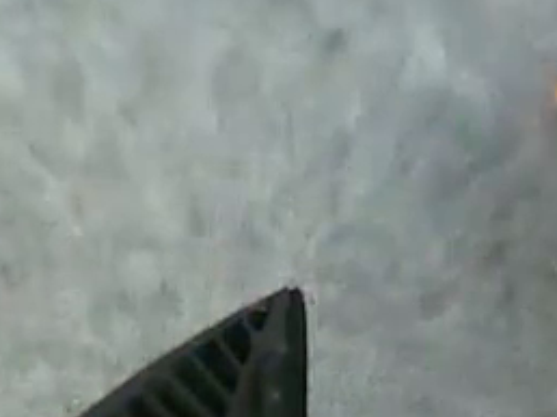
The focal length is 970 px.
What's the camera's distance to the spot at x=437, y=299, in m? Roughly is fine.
~0.19 m
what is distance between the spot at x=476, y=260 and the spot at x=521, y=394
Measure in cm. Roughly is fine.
~3 cm
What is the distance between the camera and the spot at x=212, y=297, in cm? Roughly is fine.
~19 cm
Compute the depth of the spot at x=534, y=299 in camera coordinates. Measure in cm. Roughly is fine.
~19 cm
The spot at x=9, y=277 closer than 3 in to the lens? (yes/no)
no
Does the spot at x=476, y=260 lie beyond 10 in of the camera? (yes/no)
no
